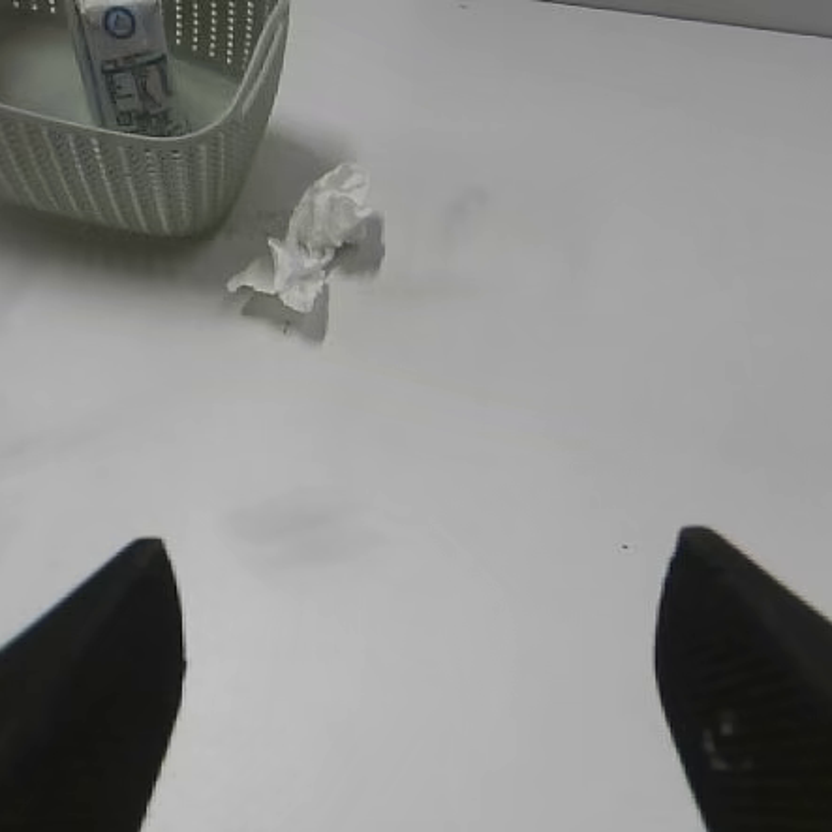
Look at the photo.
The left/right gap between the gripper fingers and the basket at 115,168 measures 132 millimeters to the left.
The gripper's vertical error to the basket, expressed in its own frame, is 4 millimeters up.
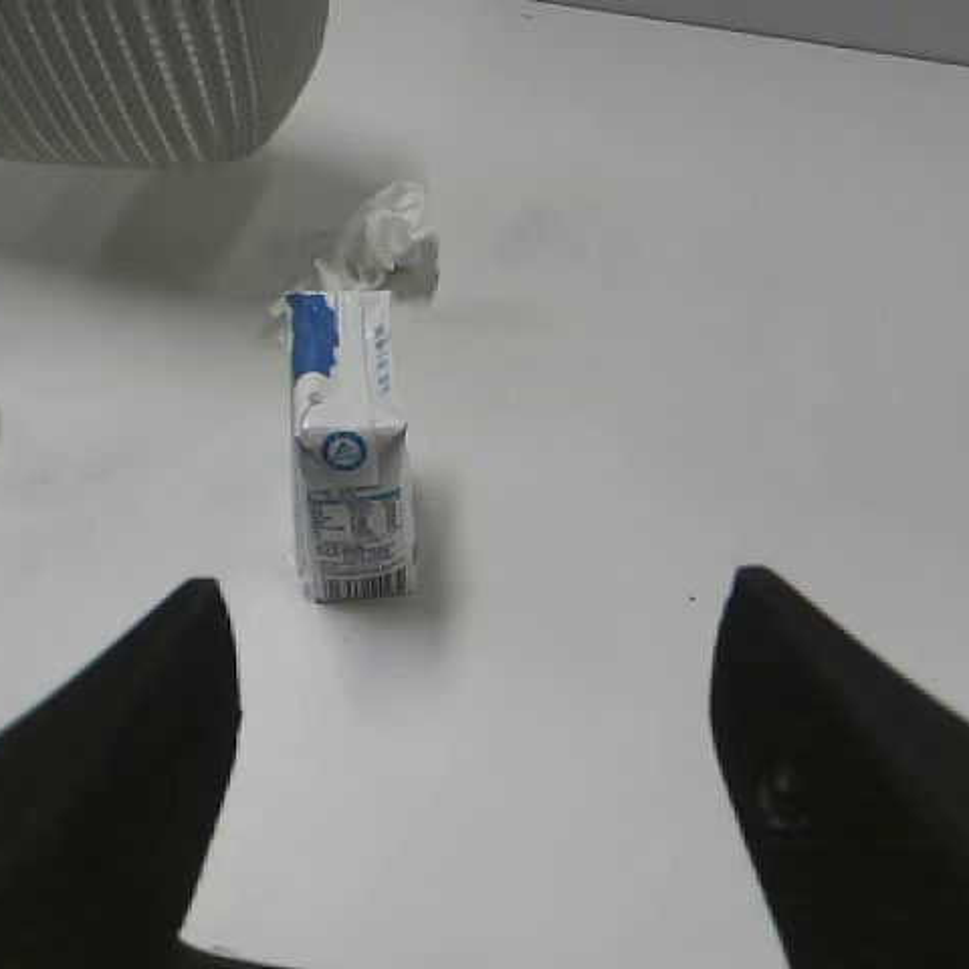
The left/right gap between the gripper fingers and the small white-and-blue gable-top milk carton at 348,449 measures 37 millimeters to the left.
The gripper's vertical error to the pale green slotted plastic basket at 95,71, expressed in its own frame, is 47 millimeters up.
